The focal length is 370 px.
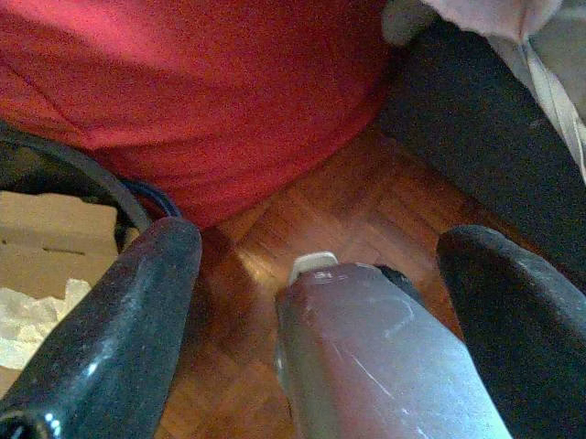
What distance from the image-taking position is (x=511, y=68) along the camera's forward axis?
12.99 inches

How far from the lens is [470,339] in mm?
87

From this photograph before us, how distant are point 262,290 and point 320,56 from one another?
32.7 centimetres

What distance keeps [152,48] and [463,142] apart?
1.185 feet

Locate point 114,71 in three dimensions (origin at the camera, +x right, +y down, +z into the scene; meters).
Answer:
(-0.108, -0.091, 0.226)

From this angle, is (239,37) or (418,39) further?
(418,39)

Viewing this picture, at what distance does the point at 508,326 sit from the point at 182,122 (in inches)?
10.92

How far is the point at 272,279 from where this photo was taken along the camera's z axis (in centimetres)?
54.0

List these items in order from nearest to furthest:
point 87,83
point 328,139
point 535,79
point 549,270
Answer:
point 549,270
point 87,83
point 535,79
point 328,139

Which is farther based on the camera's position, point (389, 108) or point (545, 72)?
point (389, 108)

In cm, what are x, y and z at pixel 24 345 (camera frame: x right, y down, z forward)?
(-26.1, 12.2, 36.2)

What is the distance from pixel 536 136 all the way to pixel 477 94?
7.0 cm

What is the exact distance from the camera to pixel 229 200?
456 millimetres

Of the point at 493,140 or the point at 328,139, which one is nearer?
the point at 493,140

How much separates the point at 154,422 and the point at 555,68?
0.373 metres

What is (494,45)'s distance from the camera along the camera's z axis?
0.331 meters

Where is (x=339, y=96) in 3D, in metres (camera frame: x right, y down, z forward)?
(0.055, -0.142, 0.425)

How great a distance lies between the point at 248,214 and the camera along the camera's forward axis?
1.815 ft

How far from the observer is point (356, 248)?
1.811 feet

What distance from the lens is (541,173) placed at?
387mm

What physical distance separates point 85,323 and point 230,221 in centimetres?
49.4

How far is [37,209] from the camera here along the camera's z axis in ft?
1.089

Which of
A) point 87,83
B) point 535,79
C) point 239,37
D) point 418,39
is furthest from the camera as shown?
point 418,39
